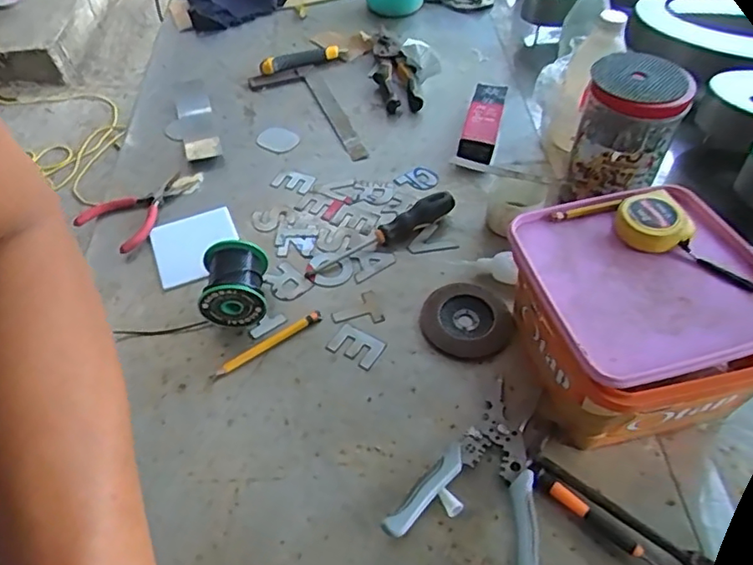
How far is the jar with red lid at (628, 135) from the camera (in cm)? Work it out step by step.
Opposite edges: (631, 50), (594, 196)
Actual size across the line of sight: about 17.3 cm
Apparent size = sqrt((631 - 594)^2 + (196 - 50)^2) = 151 px
Focal length: about 590 px
Distance from the camera = focal length * actual size / apparent size = 590 * 17.3 / 151 = 67.6 cm
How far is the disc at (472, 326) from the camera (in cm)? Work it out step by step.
Opposite edges: (418, 322), (514, 322)
Actual size across the line of sight: about 10.3 cm
Apparent size = 514 - 418 = 96 px
Distance from the camera = focal length * actual size / apparent size = 590 * 10.3 / 96 = 63.3 cm
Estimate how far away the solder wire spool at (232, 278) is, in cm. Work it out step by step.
Opposite edges: (234, 240), (234, 327)
Actual size across the line of sight: about 9.5 cm
Apparent size = 327 - 240 = 87 px
Distance from the camera = focal length * actual size / apparent size = 590 * 9.5 / 87 = 64.4 cm
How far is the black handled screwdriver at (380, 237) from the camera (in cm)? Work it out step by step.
Opposite edges: (310, 280), (452, 196)
Actual size across the line of sight: about 19.7 cm
Apparent size = sqrt((452 - 310)^2 + (280 - 196)^2) = 165 px
Distance from the camera = focal length * actual size / apparent size = 590 * 19.7 / 165 = 70.4 cm
